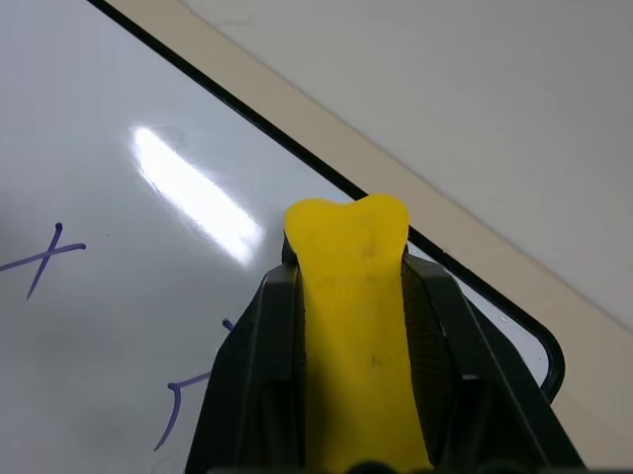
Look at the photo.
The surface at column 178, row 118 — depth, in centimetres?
13.2 centimetres

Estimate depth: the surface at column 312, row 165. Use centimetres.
13.0 centimetres

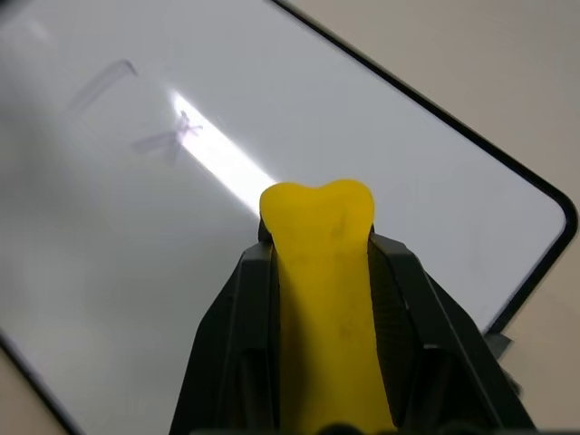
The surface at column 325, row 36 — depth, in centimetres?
16.1 centimetres

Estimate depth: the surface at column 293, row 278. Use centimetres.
9.1 centimetres

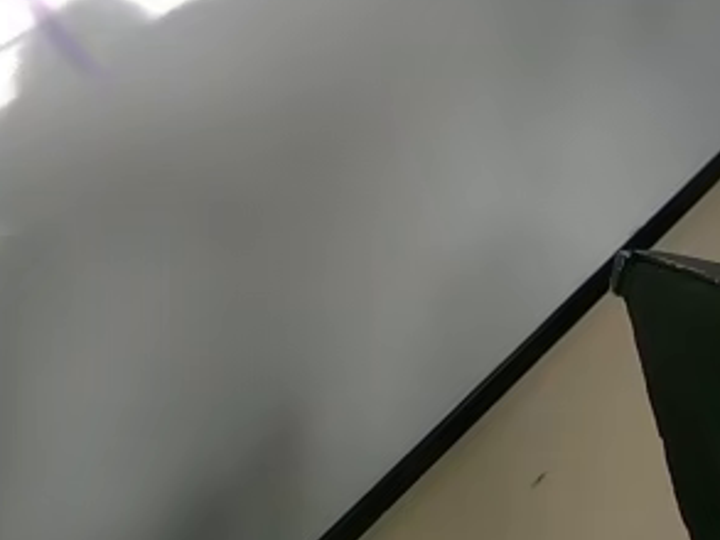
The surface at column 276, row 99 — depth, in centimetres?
17.5 centimetres

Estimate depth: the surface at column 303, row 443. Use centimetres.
16.5 centimetres

